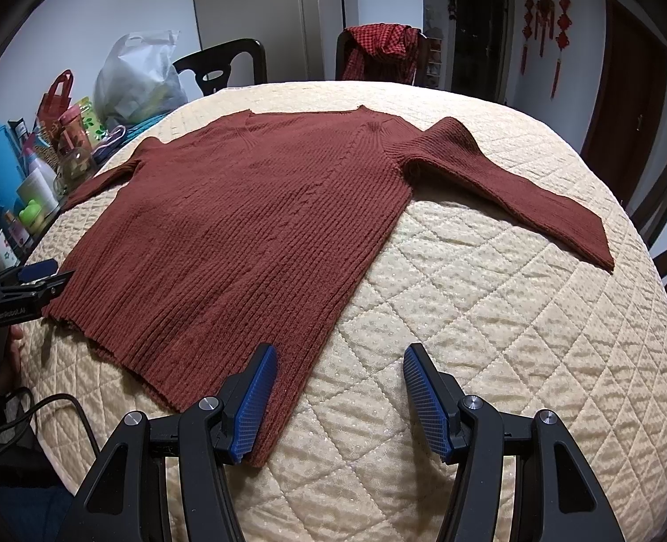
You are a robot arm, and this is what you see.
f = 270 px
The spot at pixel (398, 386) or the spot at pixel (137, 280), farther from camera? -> The spot at pixel (137, 280)
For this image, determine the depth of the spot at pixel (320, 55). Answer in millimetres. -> 882 mm
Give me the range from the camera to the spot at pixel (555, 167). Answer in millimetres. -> 253 mm
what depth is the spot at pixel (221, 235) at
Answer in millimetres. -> 169 mm
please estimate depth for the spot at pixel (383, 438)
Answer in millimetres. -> 96 mm
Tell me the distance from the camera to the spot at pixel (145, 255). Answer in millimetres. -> 165 mm
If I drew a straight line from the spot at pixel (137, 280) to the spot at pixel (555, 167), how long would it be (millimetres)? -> 465 mm
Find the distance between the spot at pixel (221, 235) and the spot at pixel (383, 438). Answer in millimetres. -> 151 mm
